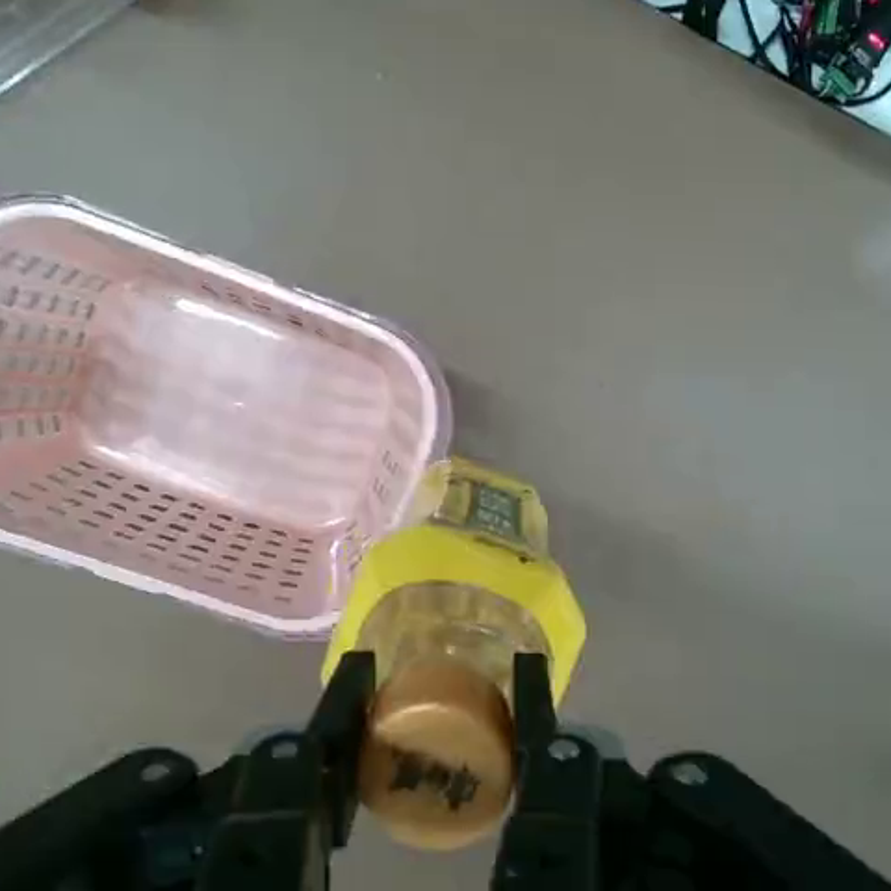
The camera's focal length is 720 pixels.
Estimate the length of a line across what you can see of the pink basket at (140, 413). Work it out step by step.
Physical size: about 19.6 cm
Edges: (102, 576), (223, 262)
Size in pixels = sqrt((223 - 102)^2 + (576 - 262)^2) = 337 px
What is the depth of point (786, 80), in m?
0.608
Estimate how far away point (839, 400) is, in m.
0.649
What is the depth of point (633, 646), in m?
0.654
